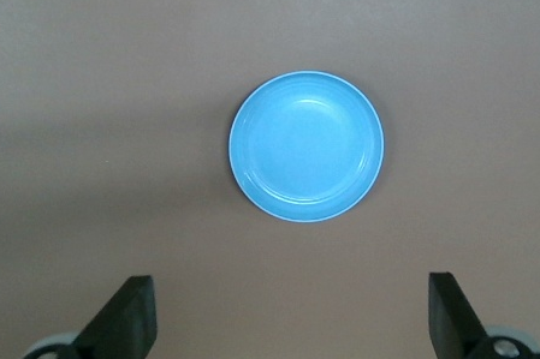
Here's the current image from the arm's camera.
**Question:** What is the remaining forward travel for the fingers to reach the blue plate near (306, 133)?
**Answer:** 17.5in.

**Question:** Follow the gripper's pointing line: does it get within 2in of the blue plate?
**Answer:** Yes.

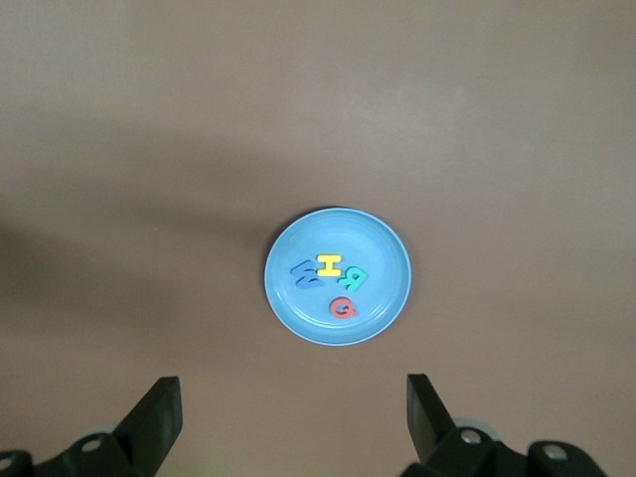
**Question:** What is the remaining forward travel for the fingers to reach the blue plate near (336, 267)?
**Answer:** 14.4in.

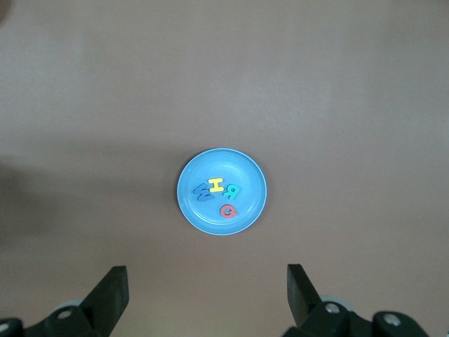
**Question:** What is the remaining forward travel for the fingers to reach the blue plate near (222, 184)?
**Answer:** 17.5in.

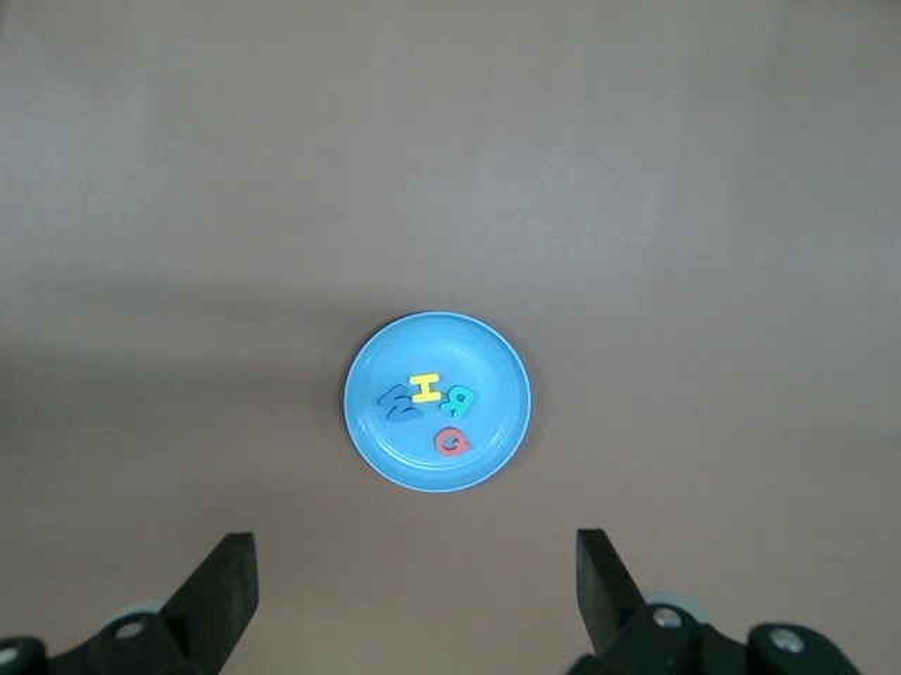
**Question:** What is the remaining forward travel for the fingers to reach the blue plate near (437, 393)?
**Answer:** 16.5in.

